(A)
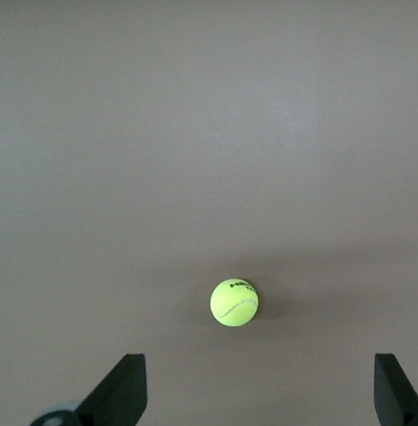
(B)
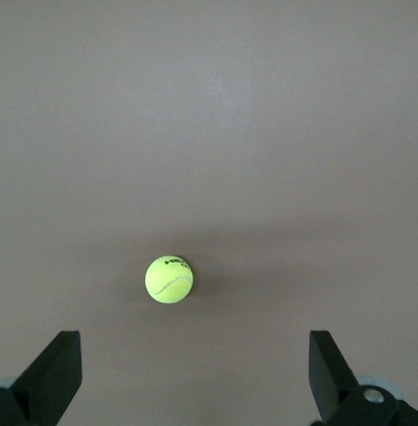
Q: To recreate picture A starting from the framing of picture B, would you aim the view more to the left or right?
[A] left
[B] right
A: A
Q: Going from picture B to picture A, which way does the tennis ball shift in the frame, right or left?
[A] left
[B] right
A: B
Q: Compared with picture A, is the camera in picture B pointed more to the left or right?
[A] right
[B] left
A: A
